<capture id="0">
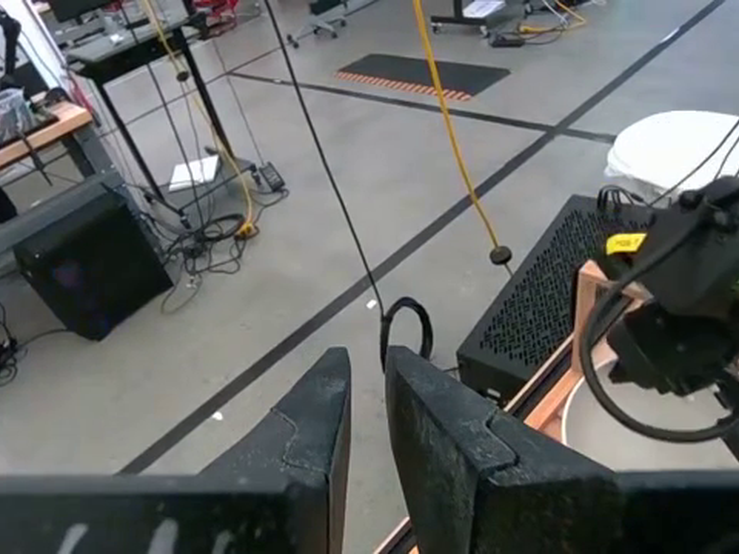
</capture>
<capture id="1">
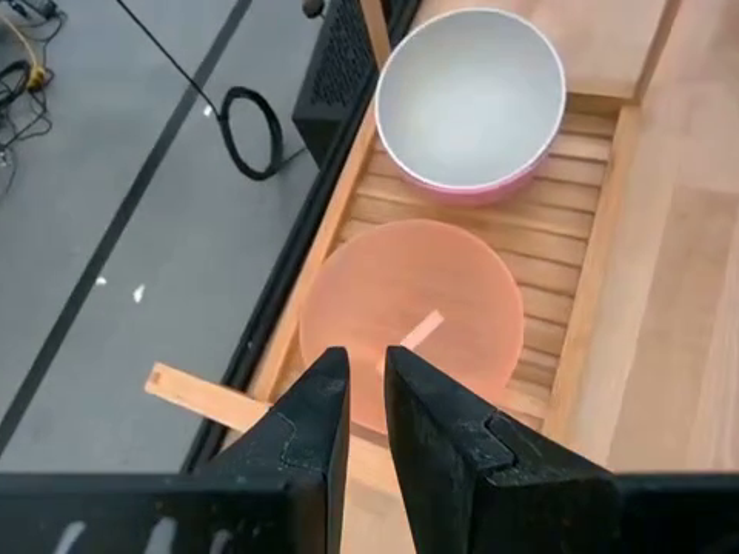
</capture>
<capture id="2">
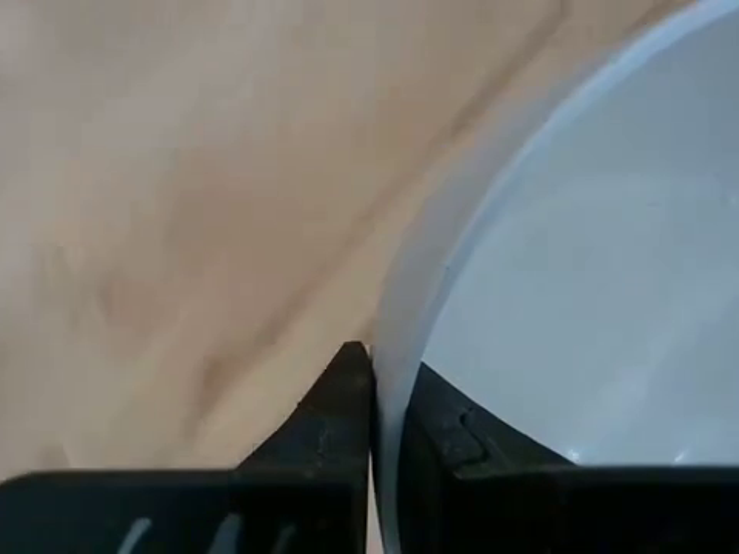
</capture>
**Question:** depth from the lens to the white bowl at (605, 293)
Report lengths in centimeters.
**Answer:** 14

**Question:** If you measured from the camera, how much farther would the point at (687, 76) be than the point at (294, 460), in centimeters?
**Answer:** 6

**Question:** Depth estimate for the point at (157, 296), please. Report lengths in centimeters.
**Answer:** 27

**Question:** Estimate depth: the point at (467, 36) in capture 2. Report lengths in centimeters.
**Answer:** 30

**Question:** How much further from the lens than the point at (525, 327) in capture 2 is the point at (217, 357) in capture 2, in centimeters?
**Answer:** 15

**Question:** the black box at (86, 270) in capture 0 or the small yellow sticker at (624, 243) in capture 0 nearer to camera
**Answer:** small yellow sticker

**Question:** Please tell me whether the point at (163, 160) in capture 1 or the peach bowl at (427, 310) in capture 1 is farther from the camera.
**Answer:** point at (163, 160) in capture 1

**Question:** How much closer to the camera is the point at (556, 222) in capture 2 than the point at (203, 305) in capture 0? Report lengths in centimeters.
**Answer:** 203

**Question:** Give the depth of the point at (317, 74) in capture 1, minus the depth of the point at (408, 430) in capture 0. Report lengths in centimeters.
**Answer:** 85

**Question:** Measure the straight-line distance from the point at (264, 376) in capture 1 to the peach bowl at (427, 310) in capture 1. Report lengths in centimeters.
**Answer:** 16

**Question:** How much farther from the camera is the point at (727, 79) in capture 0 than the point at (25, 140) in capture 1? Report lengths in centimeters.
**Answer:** 80

